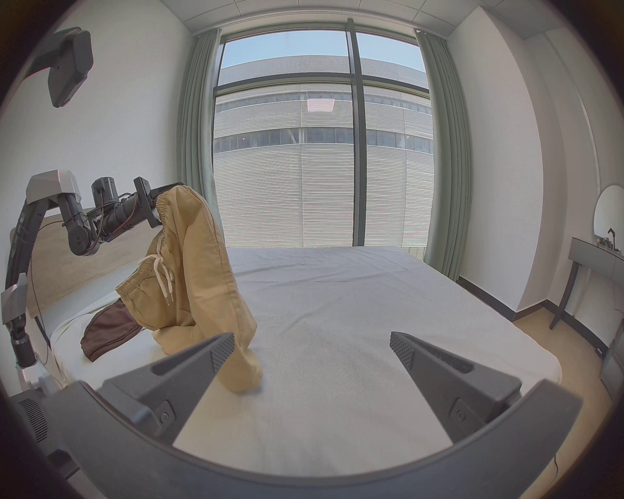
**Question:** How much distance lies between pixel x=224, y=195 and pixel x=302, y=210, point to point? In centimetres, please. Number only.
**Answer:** 78.7

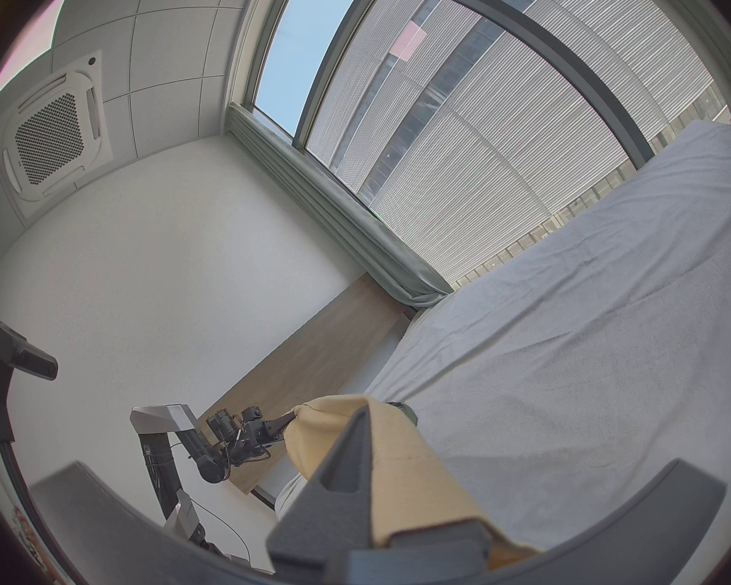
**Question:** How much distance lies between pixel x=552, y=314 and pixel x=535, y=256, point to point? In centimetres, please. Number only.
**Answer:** 44.3

